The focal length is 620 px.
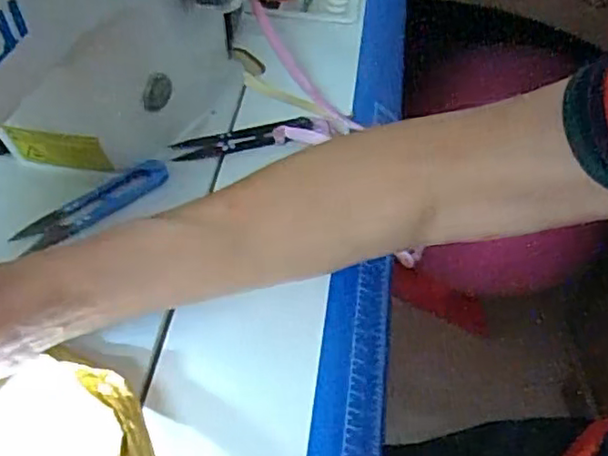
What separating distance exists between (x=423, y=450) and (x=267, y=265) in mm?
289

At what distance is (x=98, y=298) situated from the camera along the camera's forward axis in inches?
11.84

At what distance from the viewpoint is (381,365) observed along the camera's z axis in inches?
14.09

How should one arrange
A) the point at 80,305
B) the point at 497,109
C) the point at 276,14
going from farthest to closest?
the point at 276,14 → the point at 497,109 → the point at 80,305

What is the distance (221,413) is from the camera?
12.82 inches

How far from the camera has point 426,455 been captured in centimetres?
52.4

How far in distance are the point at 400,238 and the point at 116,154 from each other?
20.1cm

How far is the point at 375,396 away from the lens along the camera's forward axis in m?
0.343

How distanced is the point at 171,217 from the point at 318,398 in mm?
121

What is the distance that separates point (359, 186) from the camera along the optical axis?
0.324 meters

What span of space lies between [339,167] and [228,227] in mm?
67

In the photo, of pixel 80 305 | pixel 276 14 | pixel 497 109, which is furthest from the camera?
pixel 276 14

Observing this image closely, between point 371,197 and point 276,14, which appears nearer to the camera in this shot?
point 371,197

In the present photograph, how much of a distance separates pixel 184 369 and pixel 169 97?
18.2 cm

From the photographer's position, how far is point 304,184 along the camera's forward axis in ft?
1.067

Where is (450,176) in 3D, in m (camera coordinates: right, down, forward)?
(0.077, -0.027, 0.317)

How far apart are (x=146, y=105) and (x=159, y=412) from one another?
192 mm

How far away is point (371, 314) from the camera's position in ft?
1.223

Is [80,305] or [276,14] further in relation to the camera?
[276,14]

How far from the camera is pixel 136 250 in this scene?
30.3 cm

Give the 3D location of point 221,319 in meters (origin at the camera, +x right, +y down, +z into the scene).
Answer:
(-0.046, 0.052, 0.356)

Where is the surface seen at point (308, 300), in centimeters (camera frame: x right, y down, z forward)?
(0.3, 4.2, 35.5)
